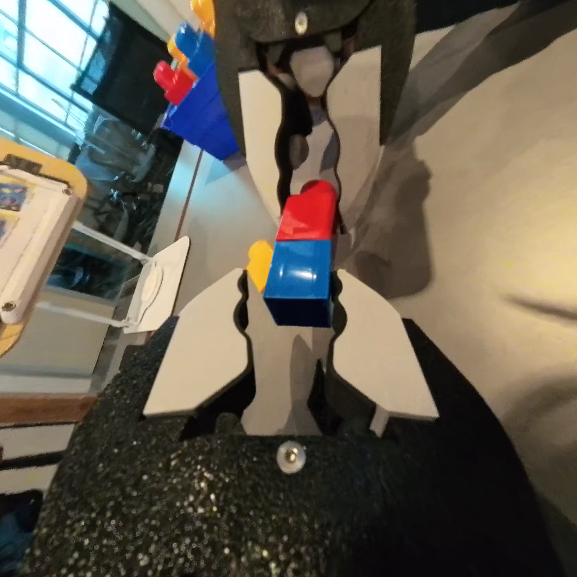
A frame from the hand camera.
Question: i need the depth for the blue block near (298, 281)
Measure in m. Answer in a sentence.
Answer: Relative to the camera, the blue block near (298, 281) sits at a depth of 0.118 m.

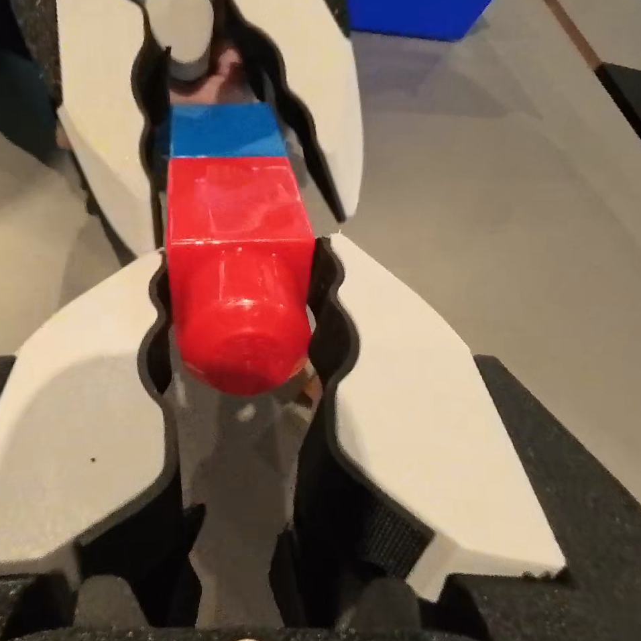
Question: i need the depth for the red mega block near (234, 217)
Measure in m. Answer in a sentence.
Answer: Relative to the camera, the red mega block near (234, 217) sits at a depth of 0.115 m.

